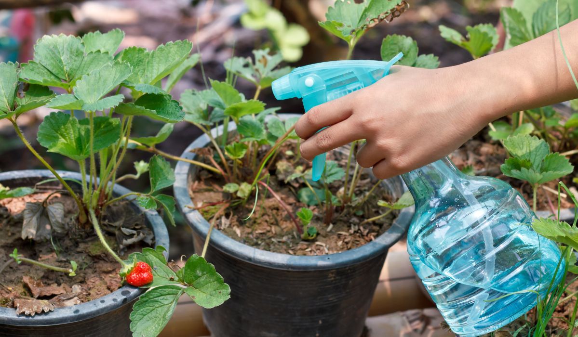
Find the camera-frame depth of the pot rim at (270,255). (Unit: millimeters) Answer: 707 millimeters
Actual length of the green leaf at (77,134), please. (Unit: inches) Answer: 2.6 inches
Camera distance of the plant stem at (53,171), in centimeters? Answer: 69.4 centimeters
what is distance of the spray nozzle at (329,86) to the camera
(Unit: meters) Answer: 0.646 meters
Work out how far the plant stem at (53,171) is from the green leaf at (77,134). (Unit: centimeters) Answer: 3.6 centimeters
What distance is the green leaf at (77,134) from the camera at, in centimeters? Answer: 69.0 centimeters
